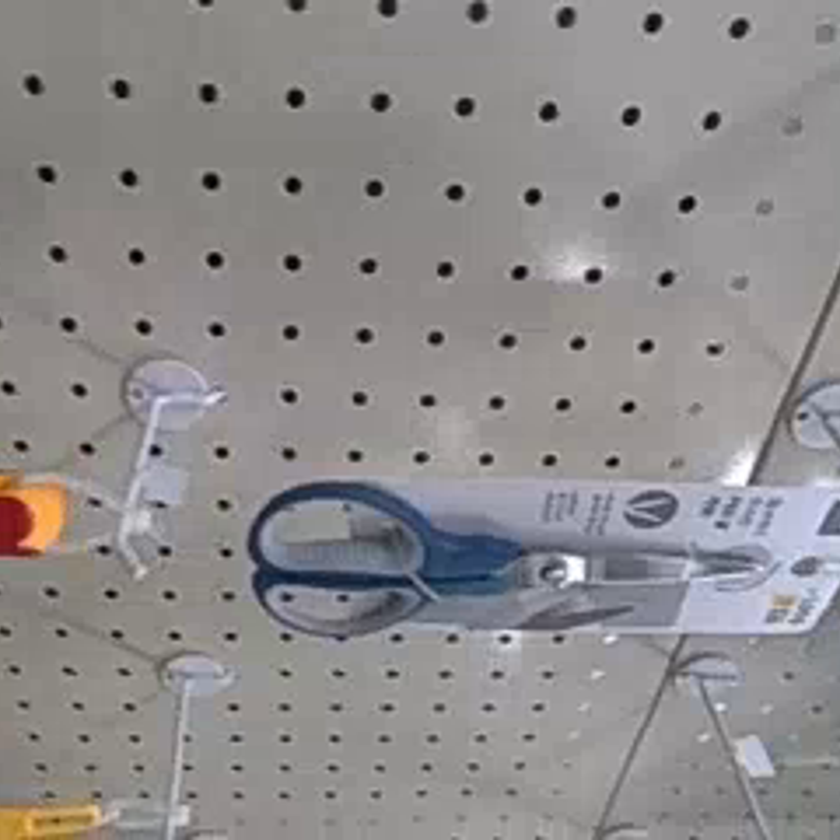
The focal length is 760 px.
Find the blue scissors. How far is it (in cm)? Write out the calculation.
Position in the image: (456, 568)
Endpoints: (257, 560), (754, 560)
Apparent span = 754 − 257 = 497 px
True span ≈ 16.6 cm
Distance = focal length × true span / apparent span = 760 × 16.6 / 497 = 25.4 cm
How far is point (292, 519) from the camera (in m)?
0.35
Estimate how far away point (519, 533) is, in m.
0.24
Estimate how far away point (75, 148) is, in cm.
26.1
